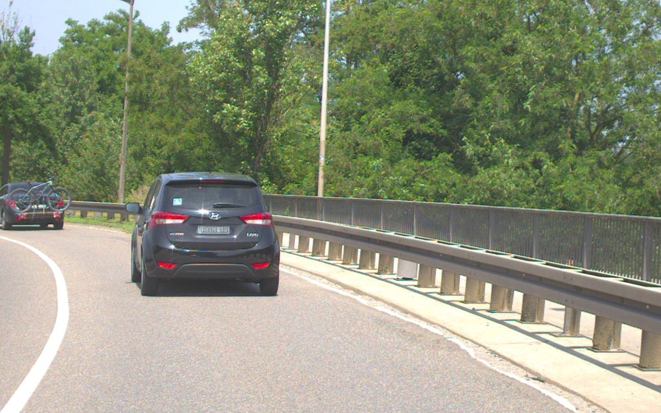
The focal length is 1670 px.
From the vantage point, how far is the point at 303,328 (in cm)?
1691

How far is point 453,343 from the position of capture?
15.2m

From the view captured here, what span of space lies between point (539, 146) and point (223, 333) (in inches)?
1084

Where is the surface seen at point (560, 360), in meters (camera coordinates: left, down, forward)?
(-1.87, 1.24, 13.52)

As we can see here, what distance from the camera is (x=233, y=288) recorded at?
22487mm

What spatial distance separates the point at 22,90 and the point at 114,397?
185ft

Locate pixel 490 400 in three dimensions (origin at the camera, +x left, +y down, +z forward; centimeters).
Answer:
(-112, 136, 1174)

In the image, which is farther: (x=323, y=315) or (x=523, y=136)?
(x=523, y=136)

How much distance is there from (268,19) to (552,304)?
136 ft

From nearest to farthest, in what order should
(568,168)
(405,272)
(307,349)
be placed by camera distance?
(307,349) → (405,272) → (568,168)

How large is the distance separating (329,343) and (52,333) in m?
2.74

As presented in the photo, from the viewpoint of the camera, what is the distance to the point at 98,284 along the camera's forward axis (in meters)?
23.3

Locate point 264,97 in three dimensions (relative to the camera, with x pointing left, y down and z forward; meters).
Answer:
(1.96, -3.24, 49.94)

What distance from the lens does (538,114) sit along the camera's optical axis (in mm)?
44031

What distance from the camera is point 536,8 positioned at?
142ft

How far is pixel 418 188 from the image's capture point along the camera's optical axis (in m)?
41.4

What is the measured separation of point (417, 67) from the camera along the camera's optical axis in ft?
158

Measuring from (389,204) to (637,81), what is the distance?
9.90 metres

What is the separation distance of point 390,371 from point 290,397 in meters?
1.90

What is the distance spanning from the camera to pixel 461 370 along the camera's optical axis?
528 inches

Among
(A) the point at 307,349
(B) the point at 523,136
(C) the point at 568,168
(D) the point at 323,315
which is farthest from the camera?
(B) the point at 523,136

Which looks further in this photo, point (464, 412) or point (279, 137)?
point (279, 137)
